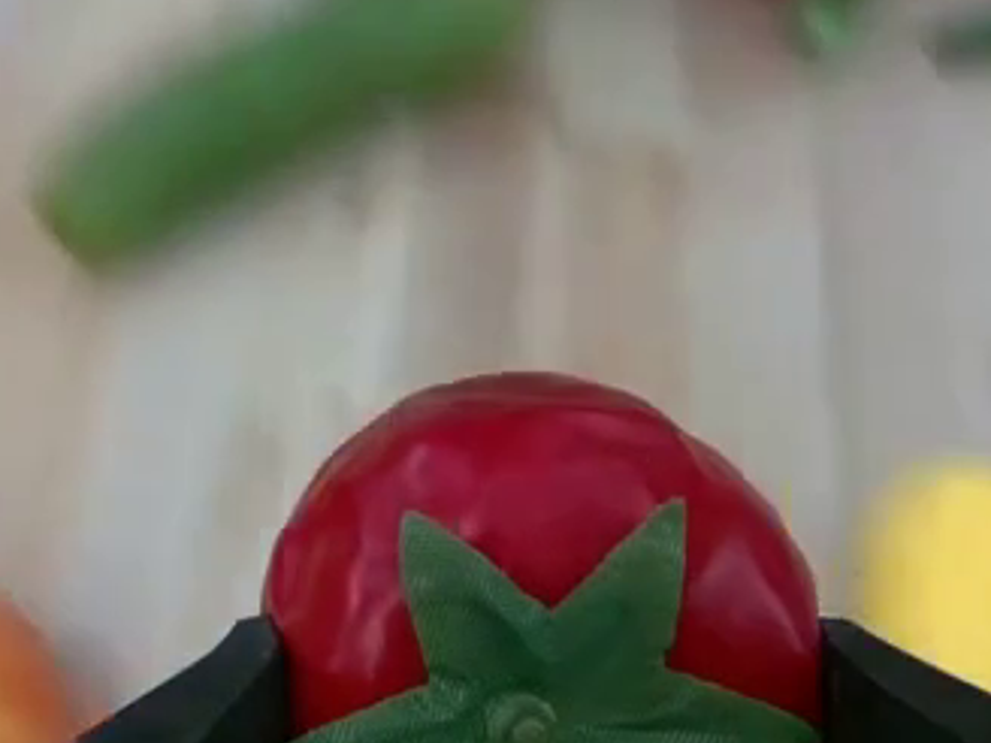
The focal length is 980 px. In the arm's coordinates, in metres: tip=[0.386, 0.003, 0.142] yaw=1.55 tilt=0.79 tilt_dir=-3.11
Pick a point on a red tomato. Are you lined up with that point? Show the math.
Red tomato: pixel (539, 659)
Going straight down, the gripper lands at: (553, 673)
Gap right in the picture ≈ -0.002 m
Gap up in the picture ≈ -0.005 m
Picture right, in the arm's axes = (cos(yaw), sin(yaw)) = (cos(1.55), sin(1.55)) = (0.021, 1.000)
Picture up, in the arm's axes = (-sin(yaw), cos(yaw)) = (-1.000, 0.021)
Move = gap right × picture right + gap up × picture up = -0.002 × (0.021, 1.000) + (-0.005) × (-1.000, 0.021) = (0.005, -0.002) m
Goal = tip + move = (0.386, 0.003) + (0.005, -0.002) = (0.391, 0.001) m
Length of the move = √(0.005² + (-0.002)²) = 0.005 m
Lined up (within 0.02 m)? 0.005 < 0.02, so yes
